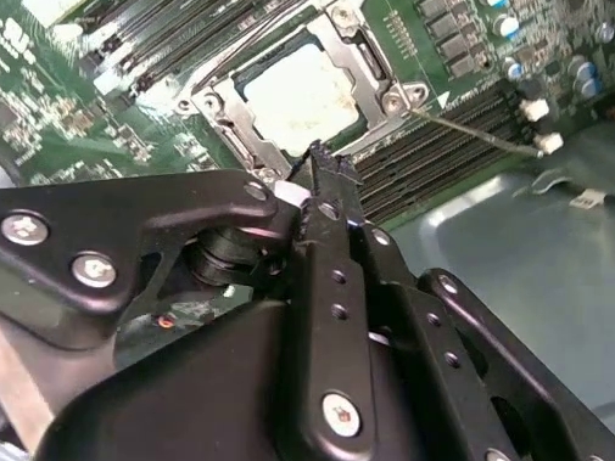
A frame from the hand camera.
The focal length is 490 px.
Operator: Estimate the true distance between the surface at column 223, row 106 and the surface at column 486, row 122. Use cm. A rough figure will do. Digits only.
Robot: 13
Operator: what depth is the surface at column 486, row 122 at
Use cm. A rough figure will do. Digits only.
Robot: 23
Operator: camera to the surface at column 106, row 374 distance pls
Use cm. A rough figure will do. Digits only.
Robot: 7
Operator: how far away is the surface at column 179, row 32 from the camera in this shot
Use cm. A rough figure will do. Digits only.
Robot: 20
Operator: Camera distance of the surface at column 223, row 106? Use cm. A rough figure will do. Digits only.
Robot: 22
